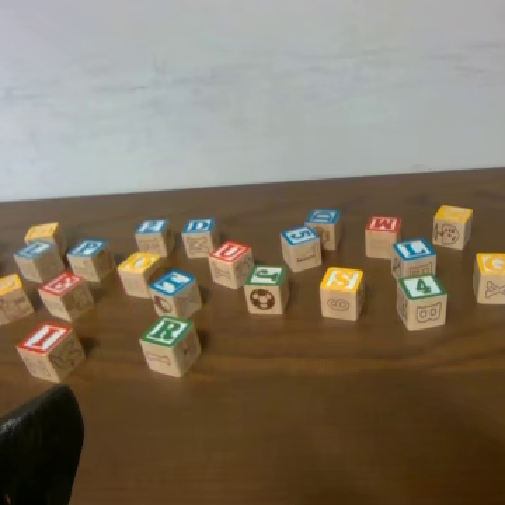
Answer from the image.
If the cube @ column 342, row 279 tows the block @ column 171, row 348 behind it, which way is the pair heading in the image, left or right? Answer: Right
If the cube @ column 342, row 279 were knocked directly away from the block @ column 171, row 348, would it slide toward the left or right edge of the picture? Answer: Right
